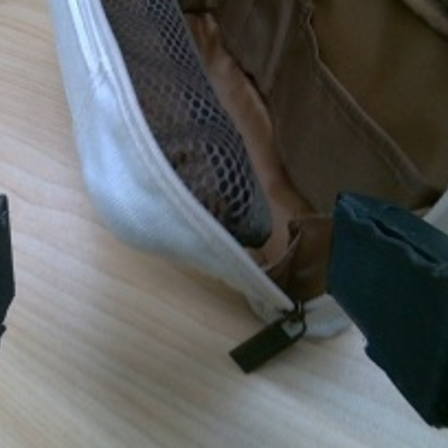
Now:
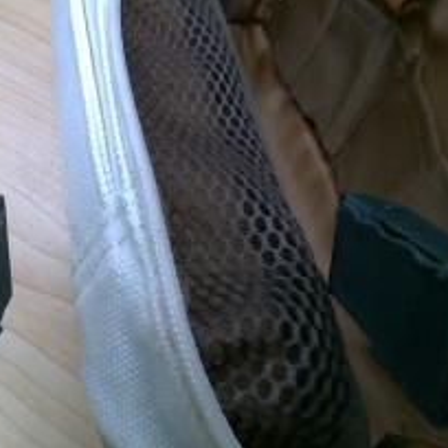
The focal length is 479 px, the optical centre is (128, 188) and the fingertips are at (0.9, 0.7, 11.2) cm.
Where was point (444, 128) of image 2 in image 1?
[324, 47]
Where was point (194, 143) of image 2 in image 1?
[152, 67]
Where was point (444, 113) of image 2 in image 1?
[325, 39]
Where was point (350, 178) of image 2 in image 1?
[278, 107]
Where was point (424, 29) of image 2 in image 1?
out of view
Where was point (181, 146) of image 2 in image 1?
[142, 67]
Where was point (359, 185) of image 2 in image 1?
[283, 108]
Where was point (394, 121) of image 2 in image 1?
[298, 56]
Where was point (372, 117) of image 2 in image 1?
[287, 59]
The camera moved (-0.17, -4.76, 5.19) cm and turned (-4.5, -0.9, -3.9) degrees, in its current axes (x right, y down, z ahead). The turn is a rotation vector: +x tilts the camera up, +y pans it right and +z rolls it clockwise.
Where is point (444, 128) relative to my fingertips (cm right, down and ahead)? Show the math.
In image 1: (324, 47)
Lens distortion: small
Without the rotation = (324, 47) rotated by (4.5, 0.9, 3.9) degrees = (349, 19)
Parallax in y = 19 - 128 = -109 px
Pixels from centre = 19 - 188 = -169 px
Depth = (focal length × move down - pixels from centre × move ahead) / parallax = (479 × (-4.76) - (-169) × 5.19) / (-109) = (-2280.04 - (-877.11)) / (-109) = -1402.93 / (-109) = 12.9 cm
Right of the camera = (x - centre x) × depth / focal length = (444 - 128) × 12.9 / 479 = 8.5 cm
Down from the camera = (y - centre y) × depth / focal length = (128 - 188) × 12.9 / 479 = -1.6 cm
From the fingertips = (right, down, depth) - fingertips = (8.5, -1.6, 12.9) - (0.9, 0.7, 11.2) = (7.6, -2.3, 1.7) cm
Is that point where the fingertips would close? no
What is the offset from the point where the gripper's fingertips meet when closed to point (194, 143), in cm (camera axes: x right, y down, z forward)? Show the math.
In image 1: (152, 67)
Lens distortion: small
Without the rotation = (152, 67) rotated by (4.5, 0.9, 3.9) degrees = (170, 28)
Parallax in y = 28 - 143 = -115 px
Pixels from centre = 28 - 188 = -160 px
Depth = (focal length × move down - pixels from centre × move ahead) / parallax = (479 × (-4.76) - (-160) × 5.19) / (-115) = (-2280.04 - (-830.4)) / (-115) = -1449.64 / (-115) = 12.6 cm
Right of the camera = (x - centre x) × depth / focal length = (194 - 128) × 12.6 / 479 = 1.7 cm
Down from the camera = (y - centre y) × depth / focal length = (143 - 188) × 12.6 / 479 = -1.2 cm
From the fingertips = (right, down, depth) - fingertips = (1.7, -1.2, 12.6) - (0.9, 0.7, 11.2) = (0.8, -1.9, 1.4) cm
Is that point where the fingertips would close? no
